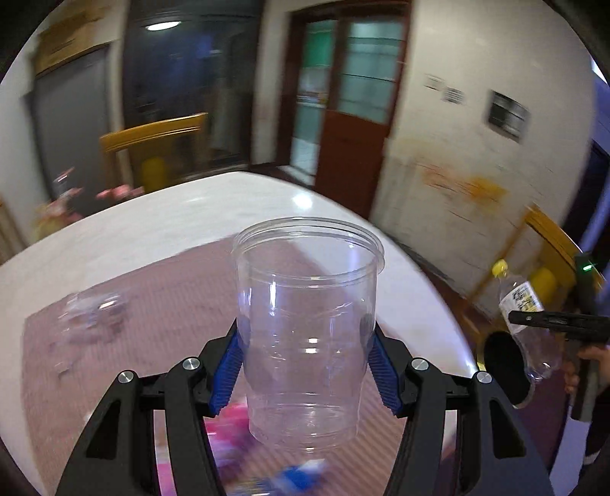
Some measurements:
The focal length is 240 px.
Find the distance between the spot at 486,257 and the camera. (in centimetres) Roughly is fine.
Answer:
Roughly 125 centimetres.
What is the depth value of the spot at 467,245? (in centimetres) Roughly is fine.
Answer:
Approximately 135 centimetres.
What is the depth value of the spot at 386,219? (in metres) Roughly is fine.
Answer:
1.89 metres, roughly.
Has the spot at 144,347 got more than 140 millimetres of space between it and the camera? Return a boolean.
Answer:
true
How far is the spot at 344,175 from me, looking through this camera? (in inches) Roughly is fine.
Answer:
Looks like 82 inches.
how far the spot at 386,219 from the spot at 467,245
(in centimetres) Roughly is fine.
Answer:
About 73 centimetres.
